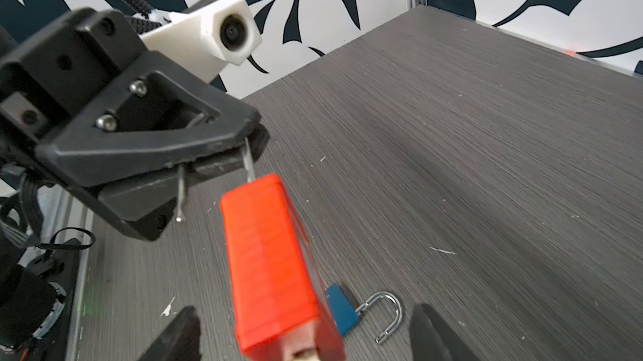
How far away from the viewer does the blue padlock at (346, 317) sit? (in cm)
27.9 centimeters
